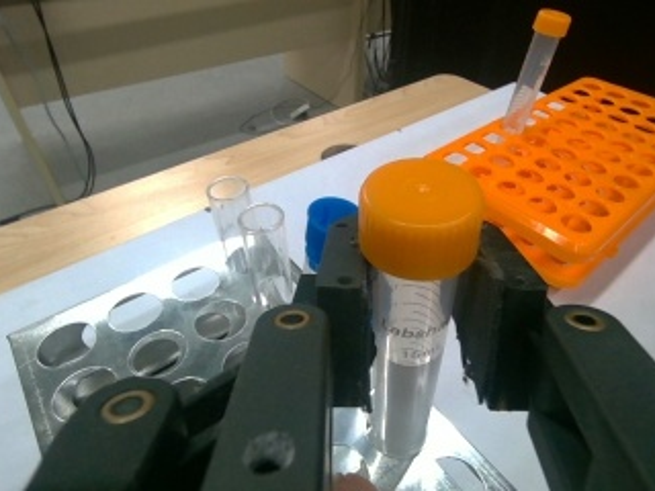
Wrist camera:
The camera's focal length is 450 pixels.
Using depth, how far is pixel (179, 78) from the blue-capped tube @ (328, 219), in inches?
94
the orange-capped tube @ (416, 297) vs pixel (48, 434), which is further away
pixel (48, 434)
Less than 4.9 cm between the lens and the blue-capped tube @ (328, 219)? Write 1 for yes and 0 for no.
0
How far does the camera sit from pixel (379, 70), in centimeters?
180
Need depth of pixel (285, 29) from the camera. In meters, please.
1.56
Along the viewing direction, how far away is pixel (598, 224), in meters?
0.24
